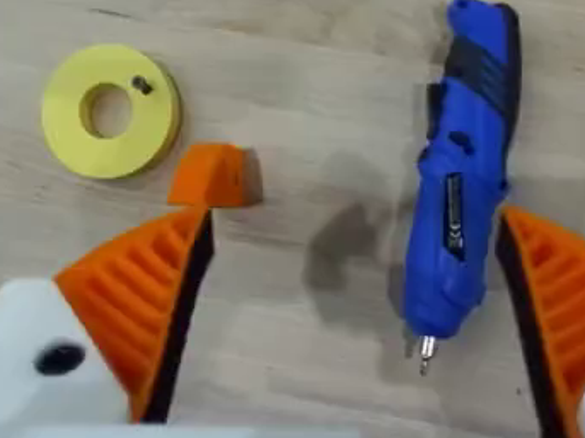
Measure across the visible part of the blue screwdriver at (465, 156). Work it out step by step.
Real size ≈ 19.9 cm
Endpoints: (443, 338), (484, 2)
Apparent size = √((484 - 443)² + (338 - 2)²) = 338 px
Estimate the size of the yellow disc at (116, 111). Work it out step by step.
Real size ≈ 9.1 cm
Endpoints: (43, 111), (179, 111)
Apparent size = 179 - 43 = 136 px
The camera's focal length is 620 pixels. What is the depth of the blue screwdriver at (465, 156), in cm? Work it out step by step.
Depth = focal length × real size / apparent size = 620 × 19.9 / 338 = 36.5 cm
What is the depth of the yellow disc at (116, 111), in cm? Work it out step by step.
Depth = focal length × real size / apparent size = 620 × 9.1 / 136 = 41.5 cm
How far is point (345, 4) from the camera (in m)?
0.414
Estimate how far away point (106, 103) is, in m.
0.421
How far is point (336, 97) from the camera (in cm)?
41.0
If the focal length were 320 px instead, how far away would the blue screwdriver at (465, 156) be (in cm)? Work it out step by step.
Depth = focal length × real size / apparent size = 320 × 19.9 / 338 = 18.8 cm
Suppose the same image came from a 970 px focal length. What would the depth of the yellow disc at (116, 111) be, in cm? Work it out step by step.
Depth = focal length × real size / apparent size = 970 × 9.1 / 136 = 64.9 cm
